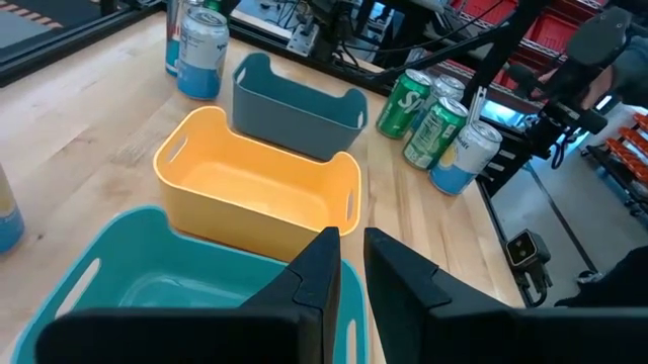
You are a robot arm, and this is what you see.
Want the blue-and-silver soda can at pixel [204, 33] farther from the image centre? Push it from which side, right or left?
[A] left
[B] right
B
To drag the blue-and-silver soda can at pixel [204, 33] away from the blue can at pixel [14, 222], should I pull it leftward in the picture?
[A] yes
[B] no
B
Which of the blue-and-silver soda can at pixel [204, 33] or the blue can at pixel [14, 222] could a straight wire from the camera reach only using the longer length?
[A] the blue can
[B] the blue-and-silver soda can
B
To focus on the blue can at pixel [14, 222] instead of the blue-and-silver soda can at pixel [204, 33], should a photographer set the lens farther or nearer?
[A] nearer
[B] farther
A
